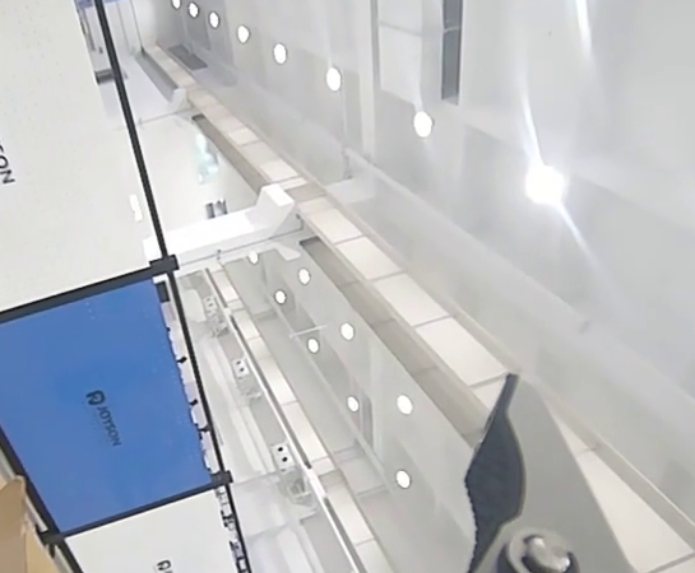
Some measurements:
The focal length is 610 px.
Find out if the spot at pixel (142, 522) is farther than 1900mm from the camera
yes
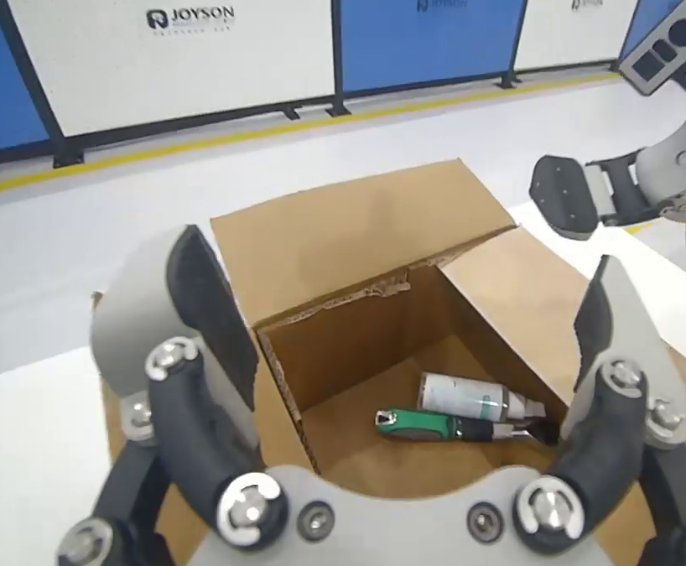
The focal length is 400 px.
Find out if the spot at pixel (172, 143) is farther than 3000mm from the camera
no
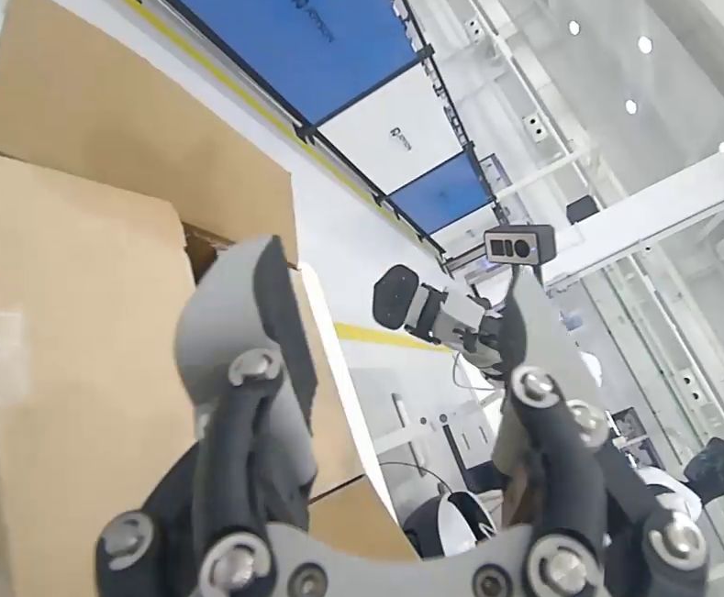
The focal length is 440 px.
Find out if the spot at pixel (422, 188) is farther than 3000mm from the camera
yes
